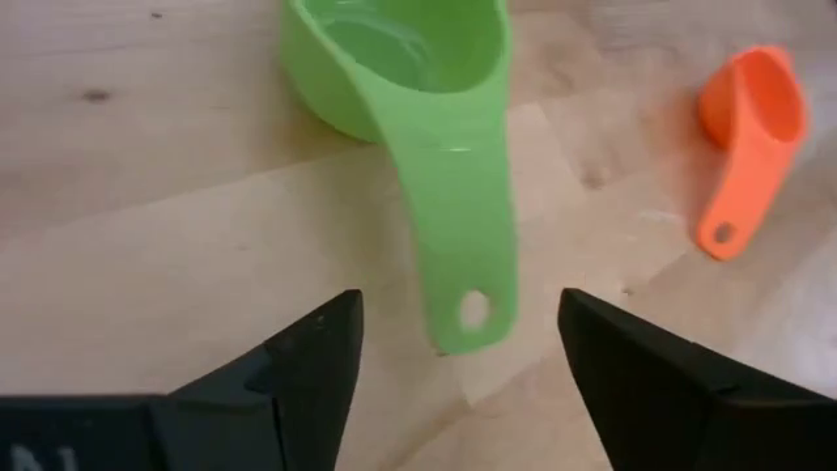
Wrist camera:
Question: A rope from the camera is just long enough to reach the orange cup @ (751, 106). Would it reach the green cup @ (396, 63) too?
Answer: yes

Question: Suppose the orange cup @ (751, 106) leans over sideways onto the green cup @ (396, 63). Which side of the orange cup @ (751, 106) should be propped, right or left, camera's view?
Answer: left

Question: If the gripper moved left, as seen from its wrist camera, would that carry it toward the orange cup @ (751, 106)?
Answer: no

